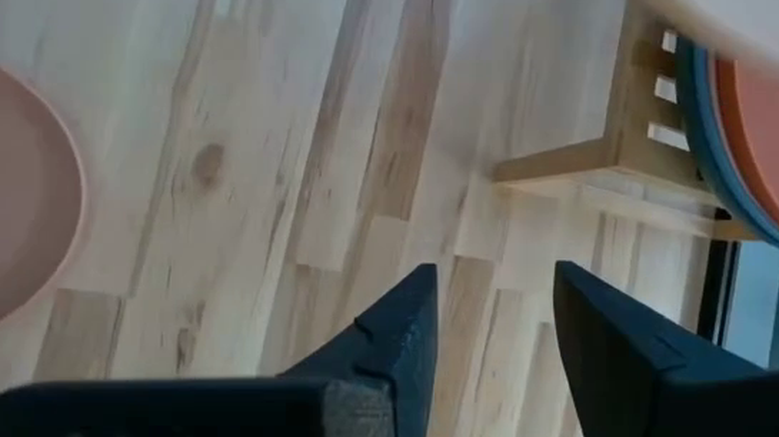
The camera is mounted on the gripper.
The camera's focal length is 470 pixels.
(1) Work out where to send the fingers, relative to themselves, to reach the blue plate at (695, 96). Use millimetres. No need to be exact.
Solution: 102 millimeters to the right, 27 millimeters up, 125 millimeters forward.
(2) Teleop check — nudging the hand 100 millimeters forward, would it still be short of the pale pink plate at (37, 197)? Answer yes or no.
Solution: Yes.
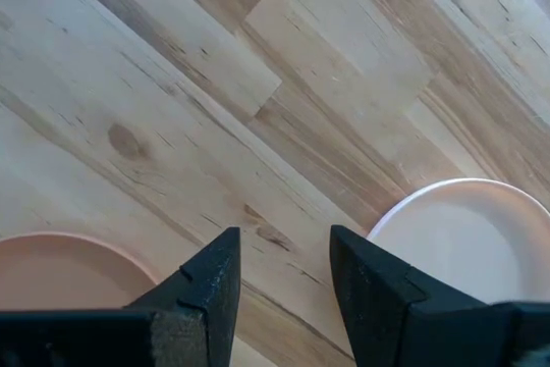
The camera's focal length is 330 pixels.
(3) Work out where to send the fingers, relative to themselves, to reach the beige plate at (40, 270). Use millimetres. No need to be exact.
Solution: 171 millimeters to the left, 90 millimeters down, 109 millimeters forward.
